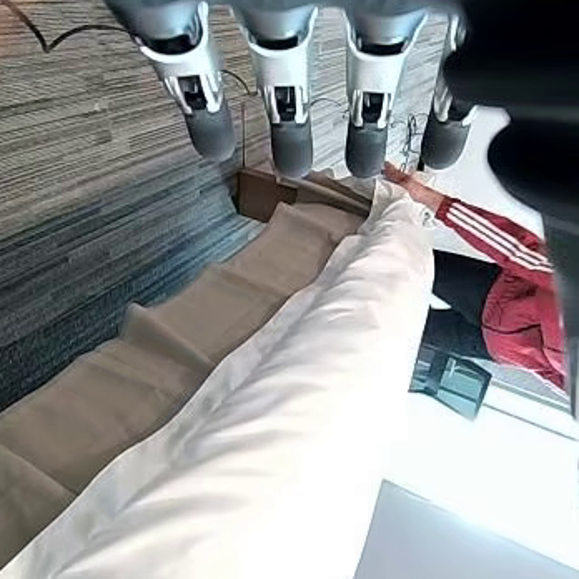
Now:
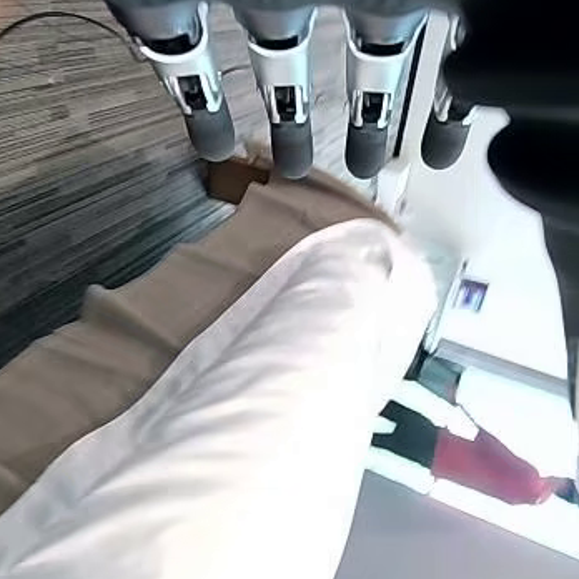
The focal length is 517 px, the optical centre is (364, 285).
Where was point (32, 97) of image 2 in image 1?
[79, 124]
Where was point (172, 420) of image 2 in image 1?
[205, 436]
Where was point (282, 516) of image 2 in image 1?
[305, 532]
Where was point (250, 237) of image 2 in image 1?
[279, 256]
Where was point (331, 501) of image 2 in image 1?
[353, 518]
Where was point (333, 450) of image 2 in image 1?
[355, 468]
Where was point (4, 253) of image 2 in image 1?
[48, 270]
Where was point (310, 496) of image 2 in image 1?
[332, 513]
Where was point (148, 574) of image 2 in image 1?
out of view
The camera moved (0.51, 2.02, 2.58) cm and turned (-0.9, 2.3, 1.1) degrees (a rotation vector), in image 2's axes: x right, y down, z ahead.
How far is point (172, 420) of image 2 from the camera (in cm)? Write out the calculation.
In image 1: (205, 436)
Lens distortion: small
With the camera's turn undone = (205, 436) rotated by (0.9, -2.3, -1.1) degrees = (186, 432)
Parallax in x = 186 - 172 = 14 px
Pixels from centre = 186 - 364 = -178 px
Depth = (focal length · move right - pixels from centre · move ahead) / parallax = (517 · 0.51 - (-178) · 2.58) / 14 = (263.67 - (-459.24)) / 14 = 722.91 / 14 = 51.6 cm
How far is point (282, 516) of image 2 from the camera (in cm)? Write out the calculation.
In image 1: (305, 532)
Lens distortion: small
With the camera's turn undone = (305, 532) rotated by (0.9, -2.3, -1.1) degrees = (289, 525)
Parallax in y = 525 - 516 = 9 px, too small to triangulate
Depth by eye ≈ 54.5 cm
